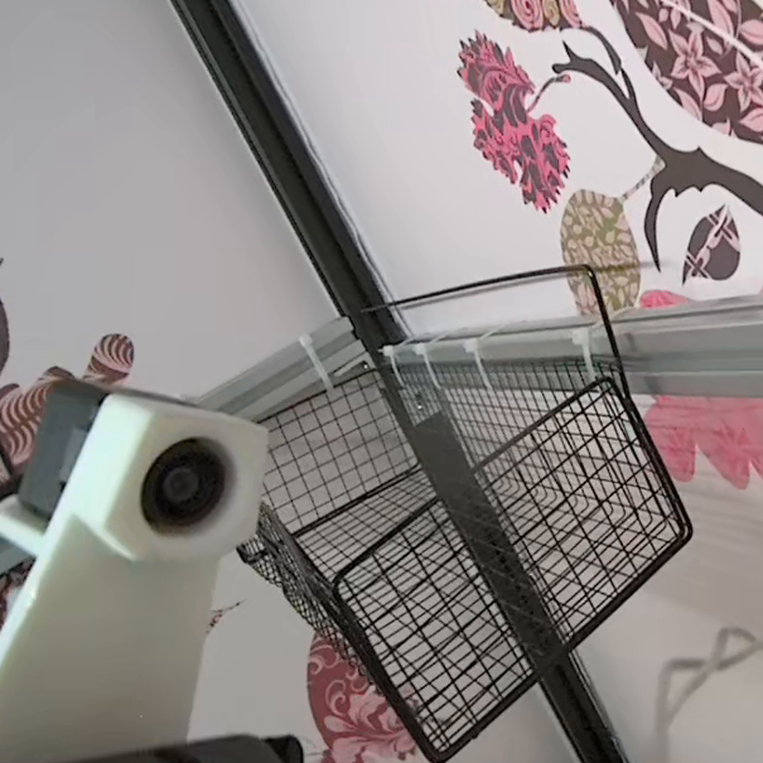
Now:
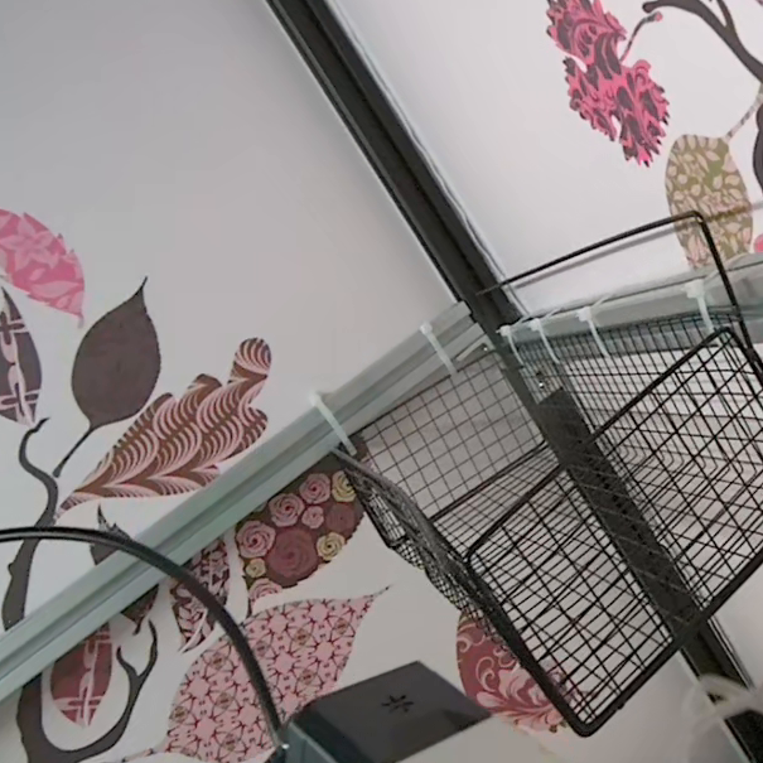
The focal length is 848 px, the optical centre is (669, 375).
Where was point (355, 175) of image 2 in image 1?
[243, 179]
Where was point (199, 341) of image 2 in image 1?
[55, 334]
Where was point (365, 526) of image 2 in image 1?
hidden
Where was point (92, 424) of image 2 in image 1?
out of view
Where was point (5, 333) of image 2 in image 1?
out of view
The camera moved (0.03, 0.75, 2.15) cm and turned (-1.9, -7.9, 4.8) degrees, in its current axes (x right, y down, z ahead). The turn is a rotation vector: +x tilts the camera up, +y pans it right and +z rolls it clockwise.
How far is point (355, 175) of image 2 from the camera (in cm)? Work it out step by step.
Match in image 1: (243, 179)
Lens distortion: small, but non-square pixels can throw off triangulation
Estimated depth ≈ 65.9 cm
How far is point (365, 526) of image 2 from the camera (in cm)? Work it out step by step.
Match in image 1: hidden, so can't triangulate
Estimated depth ≈ 66.7 cm
